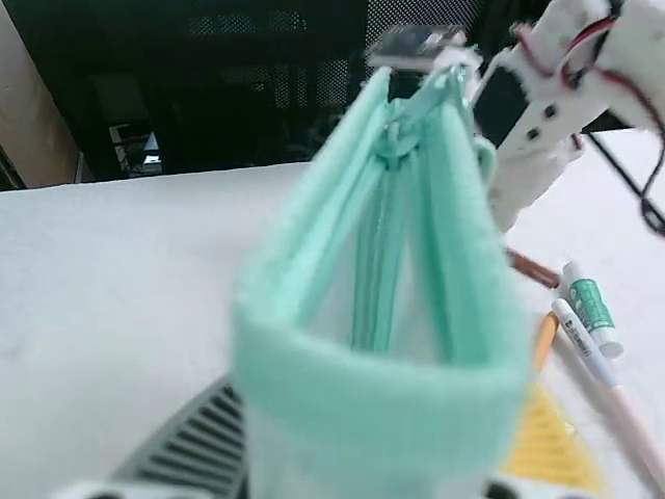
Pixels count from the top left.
the surface at (558, 194) camera range: 0.429 meters
viewer distance to the surface at (149, 353): 0.312 meters
which farther the surface at (101, 394) or the surface at (643, 481): the surface at (101, 394)
the surface at (539, 208) observed depth: 0.415 meters
camera-to-surface at (326, 90) distance: 0.609 meters
depth reading for the surface at (12, 432): 0.273 meters
the surface at (101, 394) distance from the surface at (539, 208): 0.370 meters
